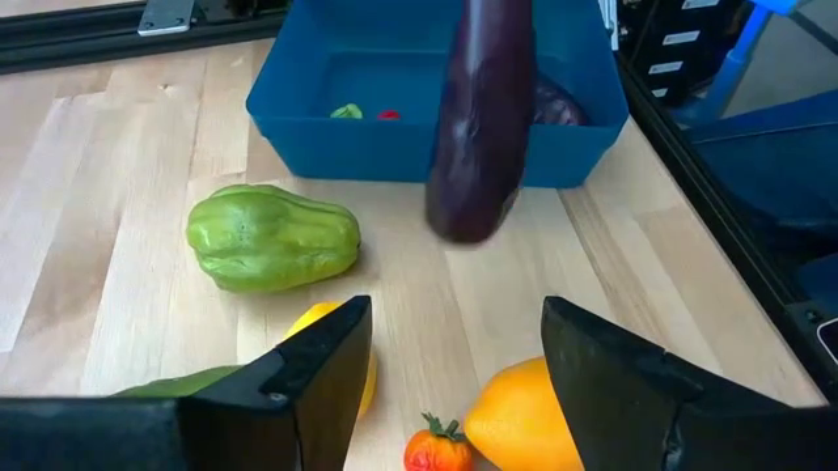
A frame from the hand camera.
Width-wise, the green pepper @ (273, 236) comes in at sixty-six millimetres.
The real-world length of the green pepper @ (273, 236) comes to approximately one hundred one millimetres.
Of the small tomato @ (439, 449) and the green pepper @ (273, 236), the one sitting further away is the green pepper.
